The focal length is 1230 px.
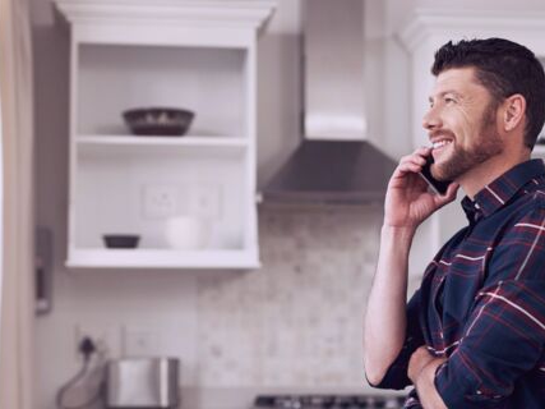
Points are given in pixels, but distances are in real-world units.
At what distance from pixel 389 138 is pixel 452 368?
2.82m

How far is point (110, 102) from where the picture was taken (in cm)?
428

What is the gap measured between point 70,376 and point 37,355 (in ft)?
0.44

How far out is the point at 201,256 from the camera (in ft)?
13.2

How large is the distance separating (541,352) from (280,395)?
275 cm

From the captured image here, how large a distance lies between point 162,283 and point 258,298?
338mm

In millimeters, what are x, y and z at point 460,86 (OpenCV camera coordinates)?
(262, -165, 1705)

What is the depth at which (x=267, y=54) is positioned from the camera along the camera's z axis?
437 centimetres

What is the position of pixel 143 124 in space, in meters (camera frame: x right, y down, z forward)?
(-0.42, -0.26, 4.04)

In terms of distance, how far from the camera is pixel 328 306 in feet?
14.2

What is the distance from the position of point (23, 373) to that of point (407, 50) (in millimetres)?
1738

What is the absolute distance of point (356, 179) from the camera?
3987mm

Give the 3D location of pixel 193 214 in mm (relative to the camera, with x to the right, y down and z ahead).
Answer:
(-275, 33, 4299)

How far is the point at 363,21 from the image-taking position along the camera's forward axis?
4200mm

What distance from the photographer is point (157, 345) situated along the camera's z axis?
4290 mm

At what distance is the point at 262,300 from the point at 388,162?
0.70m

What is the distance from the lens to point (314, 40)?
4.18 m

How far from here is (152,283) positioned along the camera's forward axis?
431 cm
